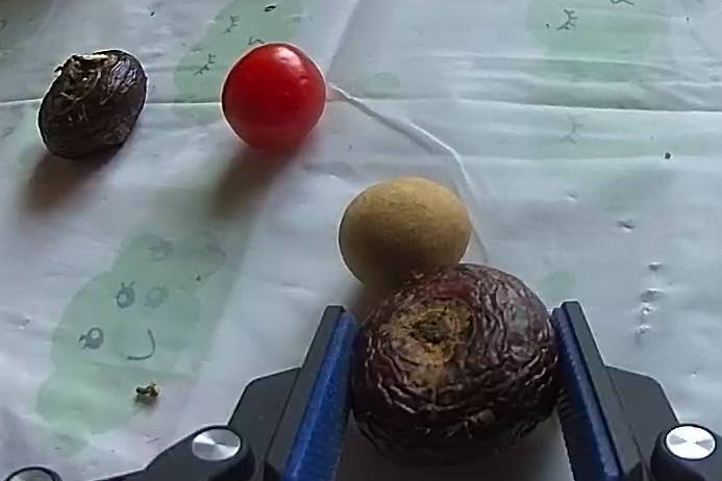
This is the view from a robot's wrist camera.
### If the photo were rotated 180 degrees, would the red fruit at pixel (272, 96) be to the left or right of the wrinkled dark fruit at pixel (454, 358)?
right

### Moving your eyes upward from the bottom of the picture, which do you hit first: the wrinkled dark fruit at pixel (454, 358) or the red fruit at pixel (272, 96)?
the wrinkled dark fruit

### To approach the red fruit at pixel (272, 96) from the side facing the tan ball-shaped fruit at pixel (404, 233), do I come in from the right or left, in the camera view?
right

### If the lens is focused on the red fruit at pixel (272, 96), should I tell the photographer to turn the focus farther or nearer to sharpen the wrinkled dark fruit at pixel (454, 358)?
nearer

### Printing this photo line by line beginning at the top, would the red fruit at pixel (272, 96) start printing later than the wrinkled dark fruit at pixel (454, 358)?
no

